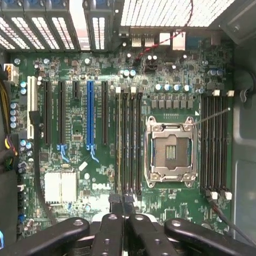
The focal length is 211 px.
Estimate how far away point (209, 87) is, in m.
0.30
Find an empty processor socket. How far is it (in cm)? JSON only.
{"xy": [171, 152], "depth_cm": 30.5}
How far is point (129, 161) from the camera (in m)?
0.30
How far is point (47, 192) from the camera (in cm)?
29.7
